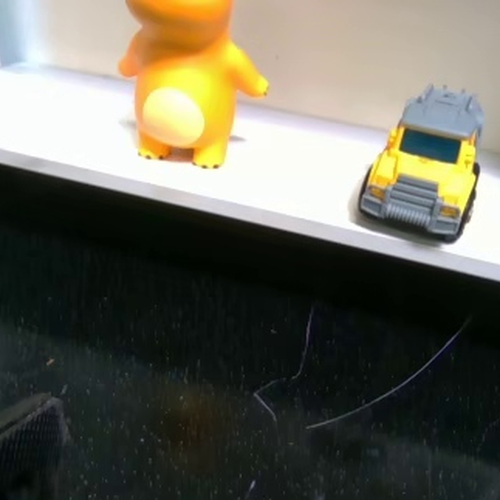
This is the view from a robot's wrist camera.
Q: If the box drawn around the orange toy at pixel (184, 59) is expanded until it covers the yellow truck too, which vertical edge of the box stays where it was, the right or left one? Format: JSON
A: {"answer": "left"}
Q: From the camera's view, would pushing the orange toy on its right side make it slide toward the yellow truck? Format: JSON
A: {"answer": "no"}
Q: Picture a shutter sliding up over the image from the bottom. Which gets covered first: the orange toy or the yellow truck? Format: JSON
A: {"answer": "the yellow truck"}
